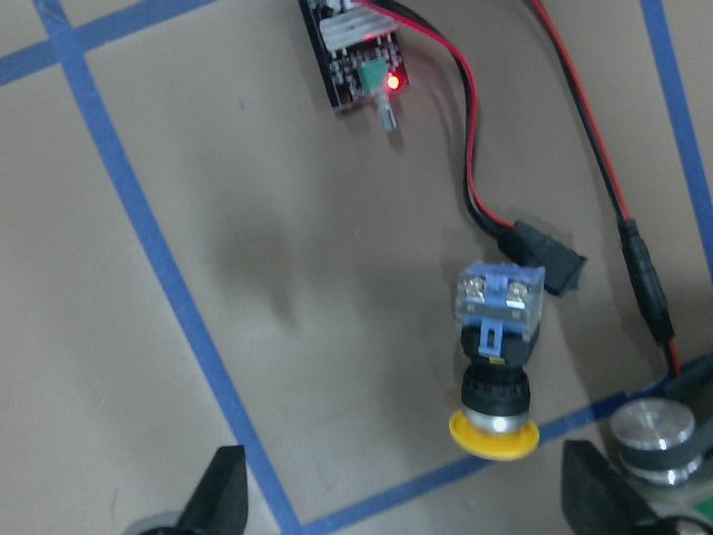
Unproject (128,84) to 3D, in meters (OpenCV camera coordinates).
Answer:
(-0.095, -0.076, 0.212)

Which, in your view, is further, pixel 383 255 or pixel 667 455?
pixel 383 255

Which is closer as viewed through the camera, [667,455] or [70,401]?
[667,455]

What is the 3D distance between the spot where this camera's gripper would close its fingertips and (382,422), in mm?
87

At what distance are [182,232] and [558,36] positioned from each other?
0.602 feet

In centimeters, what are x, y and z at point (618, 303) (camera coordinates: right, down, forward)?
(12.4, 1.6, 24.7)

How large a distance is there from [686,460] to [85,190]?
0.833 ft

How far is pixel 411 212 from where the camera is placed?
23.1cm

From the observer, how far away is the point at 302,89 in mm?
218

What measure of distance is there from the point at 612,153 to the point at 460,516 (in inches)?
7.44

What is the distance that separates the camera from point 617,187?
236 mm

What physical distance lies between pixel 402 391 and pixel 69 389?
150 millimetres

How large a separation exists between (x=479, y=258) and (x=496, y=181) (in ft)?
0.116

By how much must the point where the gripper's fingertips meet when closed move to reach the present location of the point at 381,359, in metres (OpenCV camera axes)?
(-0.002, -0.015, 0.081)

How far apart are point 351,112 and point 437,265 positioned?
0.256ft

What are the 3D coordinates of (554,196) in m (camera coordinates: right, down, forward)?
(0.089, -0.033, 0.236)

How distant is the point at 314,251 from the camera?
0.755 ft

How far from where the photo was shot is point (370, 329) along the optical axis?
0.782 ft

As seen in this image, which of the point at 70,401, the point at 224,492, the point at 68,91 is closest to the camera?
the point at 224,492

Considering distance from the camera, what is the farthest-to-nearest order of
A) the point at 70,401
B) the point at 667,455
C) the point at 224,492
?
the point at 70,401 > the point at 667,455 > the point at 224,492

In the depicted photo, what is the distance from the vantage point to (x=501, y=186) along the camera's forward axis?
0.233 meters

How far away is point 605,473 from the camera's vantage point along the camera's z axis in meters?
0.124

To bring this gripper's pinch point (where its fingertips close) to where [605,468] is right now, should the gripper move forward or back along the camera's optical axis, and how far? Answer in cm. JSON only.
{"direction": "back", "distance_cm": 3.5}

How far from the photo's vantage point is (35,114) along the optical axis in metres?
0.211

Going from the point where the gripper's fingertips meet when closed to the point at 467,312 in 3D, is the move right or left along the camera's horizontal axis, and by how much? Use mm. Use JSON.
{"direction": "right", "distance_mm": 31}

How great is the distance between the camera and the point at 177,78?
0.699ft

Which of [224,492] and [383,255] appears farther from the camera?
[383,255]
